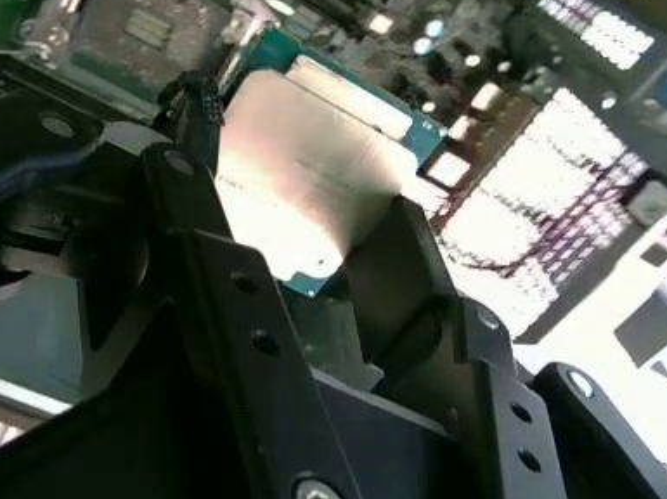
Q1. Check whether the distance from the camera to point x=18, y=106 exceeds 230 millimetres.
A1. no

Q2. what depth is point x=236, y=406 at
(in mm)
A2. 71

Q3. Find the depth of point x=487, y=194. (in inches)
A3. 16

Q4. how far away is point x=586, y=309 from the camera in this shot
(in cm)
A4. 23

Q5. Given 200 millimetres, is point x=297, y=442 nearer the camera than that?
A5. yes

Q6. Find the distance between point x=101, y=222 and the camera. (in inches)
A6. 4

